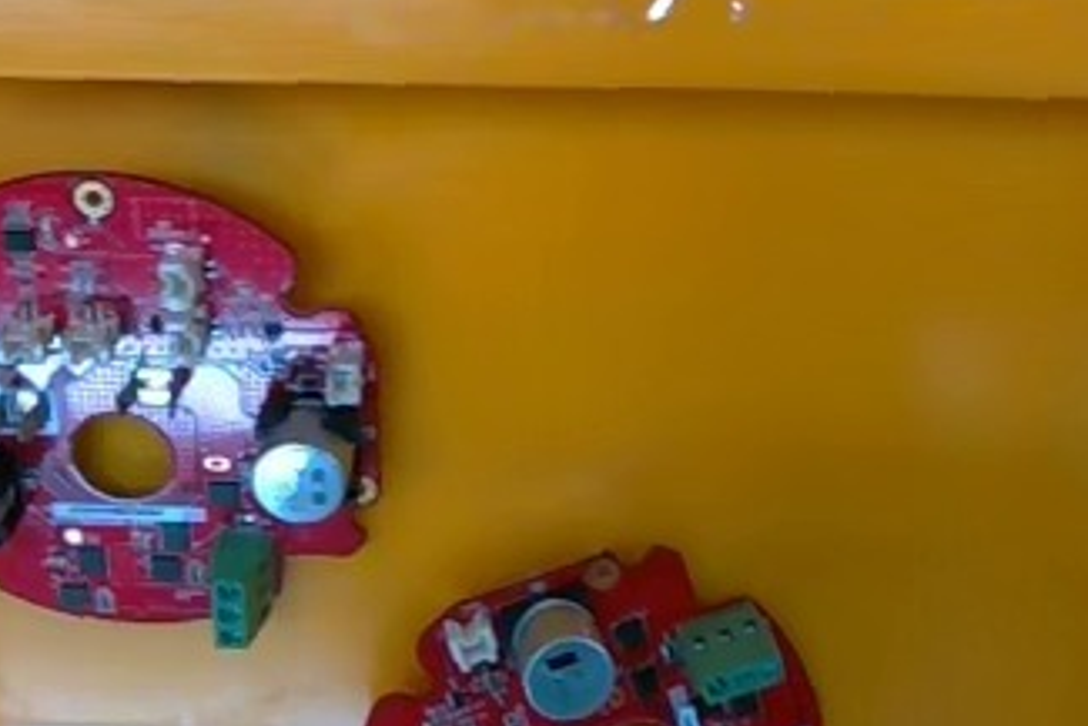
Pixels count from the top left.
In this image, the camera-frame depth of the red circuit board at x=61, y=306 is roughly 22 cm.
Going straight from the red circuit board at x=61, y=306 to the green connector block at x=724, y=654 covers 13 cm.
